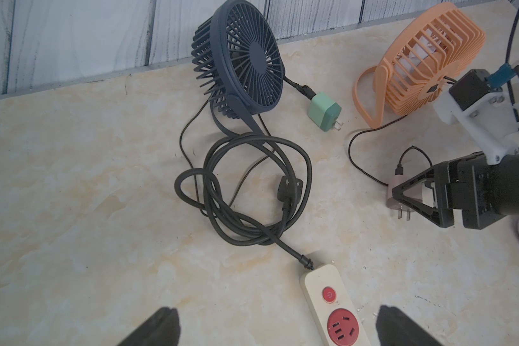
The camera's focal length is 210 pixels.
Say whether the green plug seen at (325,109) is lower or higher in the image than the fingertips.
The green plug seen at (325,109) is higher in the image.
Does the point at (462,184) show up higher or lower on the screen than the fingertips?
In the picture, the point at (462,184) appears higher than the fingertips.
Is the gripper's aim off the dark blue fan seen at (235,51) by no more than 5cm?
nope
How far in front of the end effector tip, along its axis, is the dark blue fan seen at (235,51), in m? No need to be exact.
Estimated 0.25m.
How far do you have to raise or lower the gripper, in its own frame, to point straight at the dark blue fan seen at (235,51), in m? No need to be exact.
It's 0.11m up in the gripper's frame.
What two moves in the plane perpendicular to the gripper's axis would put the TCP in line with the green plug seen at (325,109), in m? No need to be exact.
It's 0.08m to the right and 0.04m up.
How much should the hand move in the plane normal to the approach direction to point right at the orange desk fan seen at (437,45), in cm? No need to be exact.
You'd move 21cm to the right and 12cm up.
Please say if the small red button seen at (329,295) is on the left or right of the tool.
Right, no doubt.
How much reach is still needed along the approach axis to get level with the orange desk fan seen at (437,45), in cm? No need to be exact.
26cm in the pointing direction.
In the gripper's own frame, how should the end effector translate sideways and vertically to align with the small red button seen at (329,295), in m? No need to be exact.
Move 0.07m to the right and 0.13m down.
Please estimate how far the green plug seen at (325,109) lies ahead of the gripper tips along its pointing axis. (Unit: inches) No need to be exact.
11in forward.
